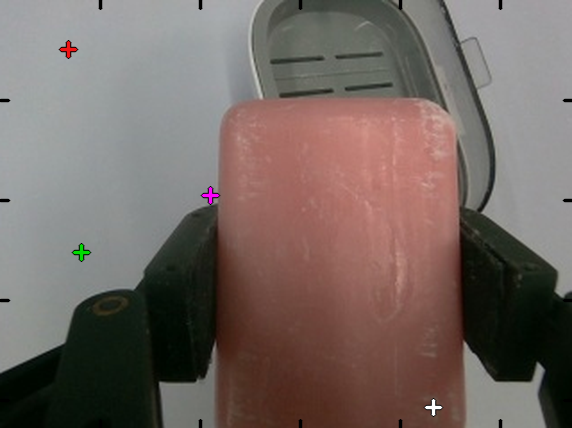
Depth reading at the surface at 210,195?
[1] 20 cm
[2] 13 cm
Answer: 1
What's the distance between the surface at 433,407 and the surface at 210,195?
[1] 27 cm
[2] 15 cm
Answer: 2
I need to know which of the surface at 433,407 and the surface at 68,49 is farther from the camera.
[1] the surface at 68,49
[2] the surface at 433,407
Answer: 1
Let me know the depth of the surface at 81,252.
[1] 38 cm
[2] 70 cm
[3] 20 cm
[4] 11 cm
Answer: 3
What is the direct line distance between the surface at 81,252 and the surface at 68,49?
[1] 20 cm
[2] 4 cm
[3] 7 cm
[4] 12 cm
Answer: 4
